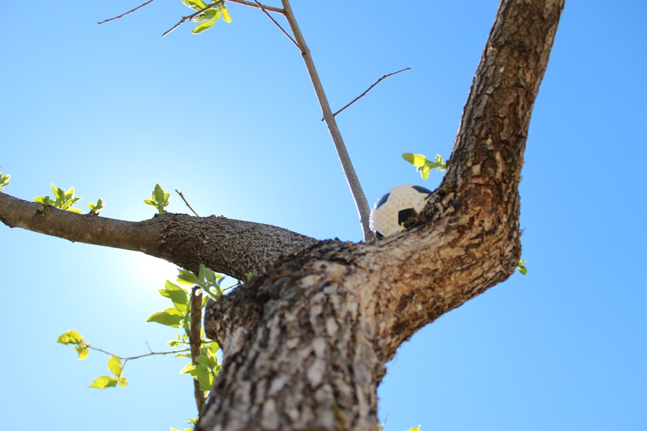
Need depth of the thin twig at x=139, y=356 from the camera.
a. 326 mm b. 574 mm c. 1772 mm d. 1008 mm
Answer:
d.
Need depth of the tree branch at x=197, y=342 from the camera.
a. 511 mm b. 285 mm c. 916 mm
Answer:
c.
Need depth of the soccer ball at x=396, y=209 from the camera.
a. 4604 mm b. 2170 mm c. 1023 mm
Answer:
c.
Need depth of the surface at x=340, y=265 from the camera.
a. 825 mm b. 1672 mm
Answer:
a.
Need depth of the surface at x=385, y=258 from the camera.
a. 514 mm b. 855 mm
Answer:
b.
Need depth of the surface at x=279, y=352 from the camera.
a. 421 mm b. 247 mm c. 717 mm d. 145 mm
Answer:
c.
